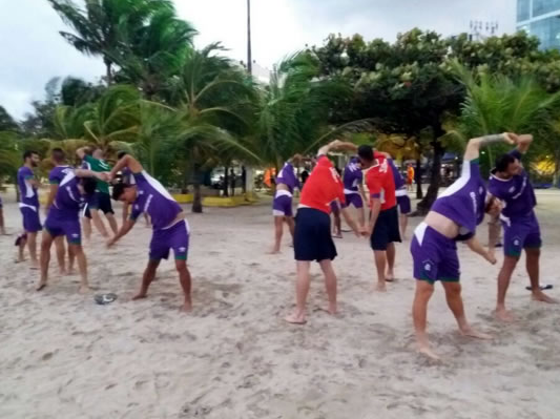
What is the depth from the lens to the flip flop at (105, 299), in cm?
607.2
